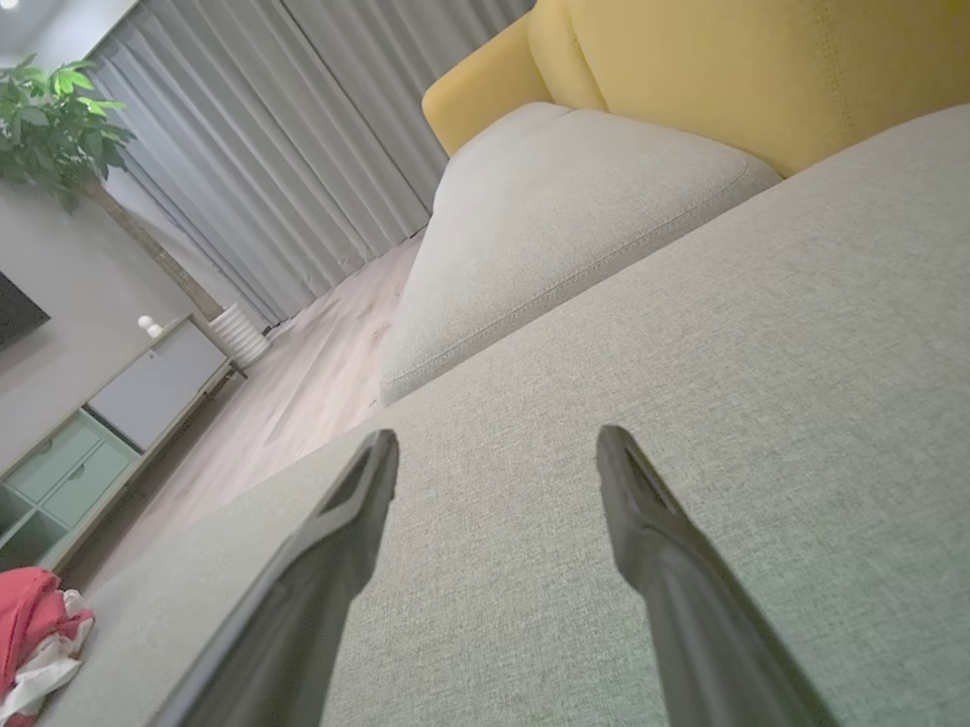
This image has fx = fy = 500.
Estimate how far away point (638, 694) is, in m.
0.16
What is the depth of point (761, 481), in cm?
19.3
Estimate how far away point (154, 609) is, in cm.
41.1
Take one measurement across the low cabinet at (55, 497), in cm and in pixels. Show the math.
Physical size ≈ 38.1 cm
Opposite edges: (20, 458), (87, 533)
Size in pixels = √((87 − 20)² + (533 − 458)²) = 101 px
